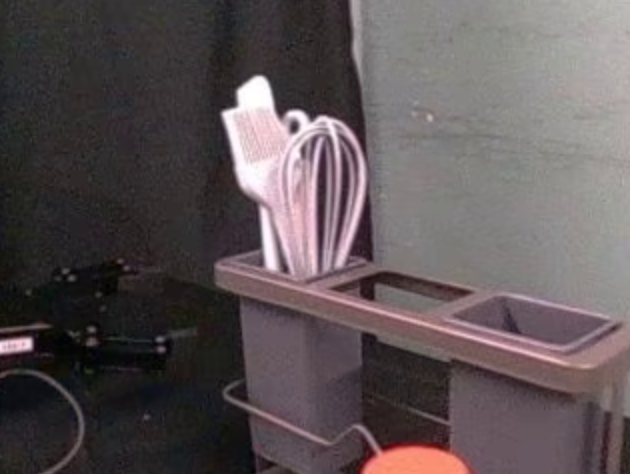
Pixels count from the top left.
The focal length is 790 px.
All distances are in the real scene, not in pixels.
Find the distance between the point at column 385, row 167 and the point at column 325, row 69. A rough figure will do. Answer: Approximately 16 cm.
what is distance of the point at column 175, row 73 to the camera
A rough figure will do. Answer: The depth is 97 cm.
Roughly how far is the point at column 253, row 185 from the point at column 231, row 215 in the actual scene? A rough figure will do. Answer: The distance is about 62 cm.
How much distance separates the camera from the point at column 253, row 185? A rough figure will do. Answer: The depth is 43 cm.
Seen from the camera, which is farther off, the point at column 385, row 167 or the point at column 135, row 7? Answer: That would be the point at column 385, row 167.
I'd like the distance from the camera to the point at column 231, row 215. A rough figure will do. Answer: About 104 cm.
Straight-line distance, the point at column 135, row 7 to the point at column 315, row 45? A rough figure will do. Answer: The distance is about 23 cm.
